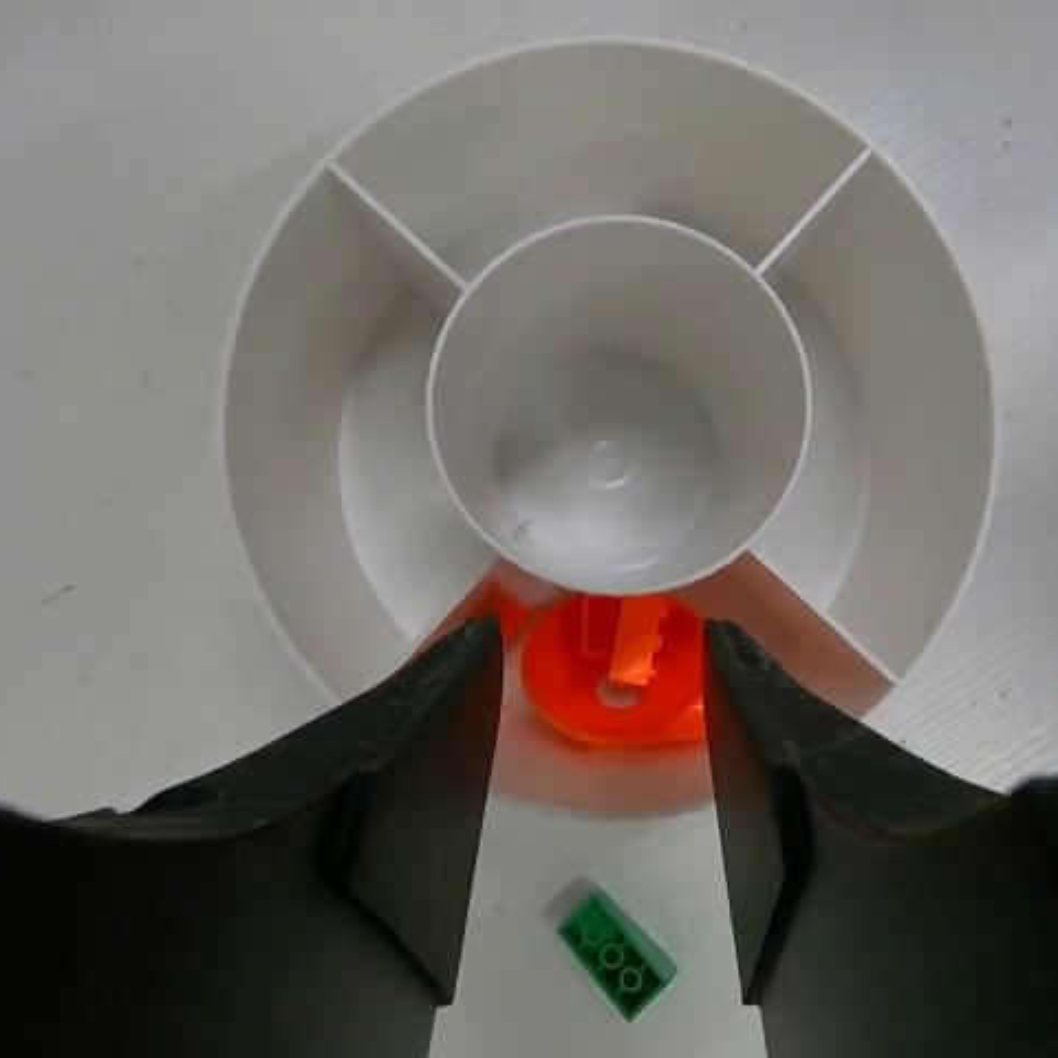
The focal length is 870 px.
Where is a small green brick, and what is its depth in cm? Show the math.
Location: (620, 957)
Opposite edges: (572, 913), (655, 996)
Size in pixels = √((655 - 572)² + (996 - 913)²) = 117 px
True size ≈ 3.2 cm
Depth = focal length · true size / size in pixels = 870 · 3.2 / 117 = 23.8 cm
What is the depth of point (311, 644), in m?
0.17
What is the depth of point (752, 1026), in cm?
9.2
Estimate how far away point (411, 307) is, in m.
0.23
